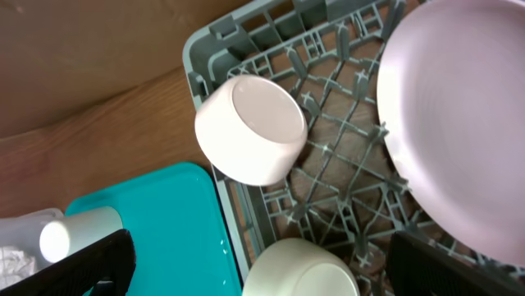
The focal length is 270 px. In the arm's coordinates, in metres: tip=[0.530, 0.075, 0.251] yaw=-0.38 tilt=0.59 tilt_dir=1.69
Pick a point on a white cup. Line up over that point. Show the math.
White cup: pixel (250, 122)
Spot straight below the gripper: (320, 191)
Offset right in the picture ≈ -0.050 m
Offset up in the picture ≈ 0.067 m
Picture right, in the arm's axes = (cos(yaw), sin(yaw)) = (cos(-0.38), sin(-0.38)) = (0.929, -0.371)
Picture up, in the arm's axes = (-sin(yaw), cos(yaw)) = (0.371, 0.929)
Move = offset right × picture right + offset up × picture up = -0.050 × (0.929, -0.371) + 0.067 × (0.371, 0.929) = (-0.022, 0.081) m
Goal = tip + move = (0.530, 0.075) + (-0.022, 0.081) = (0.508, 0.156) m
Distance to move = √((-0.022)² + 0.081²) = 0.084 m
Lined up before moving (within 0.02 m)? 0.084 ≥ 0.02, so no
